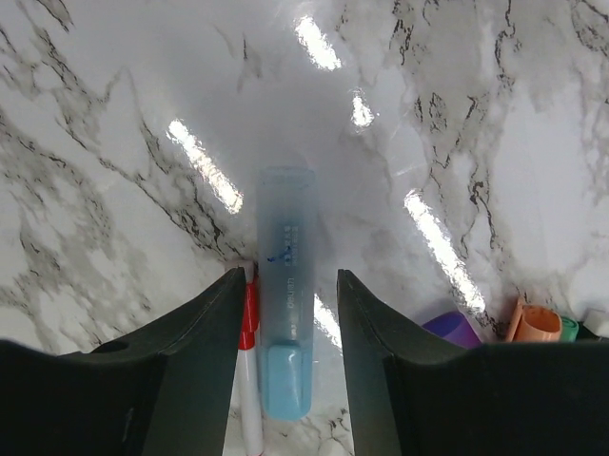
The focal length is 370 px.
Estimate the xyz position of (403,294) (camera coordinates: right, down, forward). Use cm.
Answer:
(4.4, 2.8, 16.8)

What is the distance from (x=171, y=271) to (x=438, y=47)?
14.1 centimetres

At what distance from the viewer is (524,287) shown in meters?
0.165

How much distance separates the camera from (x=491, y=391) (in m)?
0.031

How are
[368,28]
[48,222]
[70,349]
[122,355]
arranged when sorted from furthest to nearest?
[70,349]
[48,222]
[368,28]
[122,355]

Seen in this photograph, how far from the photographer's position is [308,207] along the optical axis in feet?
0.501

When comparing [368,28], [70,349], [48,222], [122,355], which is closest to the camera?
[122,355]

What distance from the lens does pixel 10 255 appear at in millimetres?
166

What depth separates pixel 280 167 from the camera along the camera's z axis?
5.91 inches

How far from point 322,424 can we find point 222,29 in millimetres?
188

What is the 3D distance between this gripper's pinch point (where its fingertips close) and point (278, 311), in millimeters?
16

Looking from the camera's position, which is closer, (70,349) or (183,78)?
(183,78)

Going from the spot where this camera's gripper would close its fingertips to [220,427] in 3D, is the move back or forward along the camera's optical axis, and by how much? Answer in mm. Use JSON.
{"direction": "back", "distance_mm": 47}

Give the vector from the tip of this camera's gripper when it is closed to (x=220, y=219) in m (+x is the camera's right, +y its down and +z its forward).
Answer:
(-0.030, -0.024, 0.009)

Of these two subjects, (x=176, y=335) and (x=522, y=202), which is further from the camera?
(x=522, y=202)

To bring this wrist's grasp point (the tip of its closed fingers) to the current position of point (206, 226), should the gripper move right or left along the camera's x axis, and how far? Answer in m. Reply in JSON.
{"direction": "left", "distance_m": 0.036}

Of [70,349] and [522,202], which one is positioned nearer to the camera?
[522,202]

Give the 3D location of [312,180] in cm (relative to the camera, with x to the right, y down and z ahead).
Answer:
(0.2, -2.1, 15.1)

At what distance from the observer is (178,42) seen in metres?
0.136

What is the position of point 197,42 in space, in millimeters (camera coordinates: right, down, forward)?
(-40, -70, 136)

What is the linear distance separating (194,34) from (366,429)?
0.452 ft

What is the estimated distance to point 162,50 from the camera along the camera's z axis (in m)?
0.137

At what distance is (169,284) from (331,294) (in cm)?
7.3

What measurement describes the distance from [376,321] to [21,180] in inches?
6.16

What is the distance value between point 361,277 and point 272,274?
0.041m

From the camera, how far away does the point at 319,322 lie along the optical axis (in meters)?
0.173

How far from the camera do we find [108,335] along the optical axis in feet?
0.586
